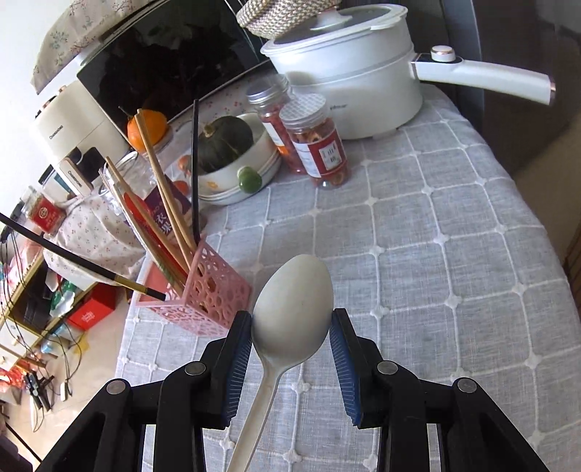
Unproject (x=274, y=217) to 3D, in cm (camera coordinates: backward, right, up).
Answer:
(-37.0, -2.4, 3.7)

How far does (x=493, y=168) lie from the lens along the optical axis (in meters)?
0.258

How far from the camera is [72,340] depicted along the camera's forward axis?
878 millimetres

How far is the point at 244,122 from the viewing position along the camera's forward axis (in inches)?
15.49

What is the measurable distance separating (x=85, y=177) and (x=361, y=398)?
722 millimetres

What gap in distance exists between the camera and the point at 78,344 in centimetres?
89.2

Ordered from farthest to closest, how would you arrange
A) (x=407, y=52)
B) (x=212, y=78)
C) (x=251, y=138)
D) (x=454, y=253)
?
(x=212, y=78) → (x=251, y=138) → (x=407, y=52) → (x=454, y=253)

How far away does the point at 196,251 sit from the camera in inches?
9.42

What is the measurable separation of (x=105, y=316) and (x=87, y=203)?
1.912 ft

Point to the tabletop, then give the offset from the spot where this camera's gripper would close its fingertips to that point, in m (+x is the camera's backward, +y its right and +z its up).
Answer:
[436, 254], offset (-0.115, 0.147, 0.026)

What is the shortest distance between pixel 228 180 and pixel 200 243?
0.527 ft

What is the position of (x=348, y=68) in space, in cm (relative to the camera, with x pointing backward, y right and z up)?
(-28.0, 7.2, 22.3)

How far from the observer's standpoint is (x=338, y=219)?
0.324 m

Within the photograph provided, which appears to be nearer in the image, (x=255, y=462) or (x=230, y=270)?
(x=255, y=462)

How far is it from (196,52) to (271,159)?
12.77 inches

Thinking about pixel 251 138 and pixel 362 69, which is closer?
pixel 362 69

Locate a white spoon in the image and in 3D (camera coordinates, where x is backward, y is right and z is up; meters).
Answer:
(294, 305), at (-0.116, 0.002, -0.027)

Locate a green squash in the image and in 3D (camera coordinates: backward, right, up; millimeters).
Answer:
(225, 142), at (-368, -98, 152)

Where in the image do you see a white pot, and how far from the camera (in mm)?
(349, 65), 277 mm

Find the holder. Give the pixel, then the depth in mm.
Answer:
(203,291), 241 mm

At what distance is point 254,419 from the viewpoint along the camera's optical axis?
0.098 metres

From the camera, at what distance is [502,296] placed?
187mm
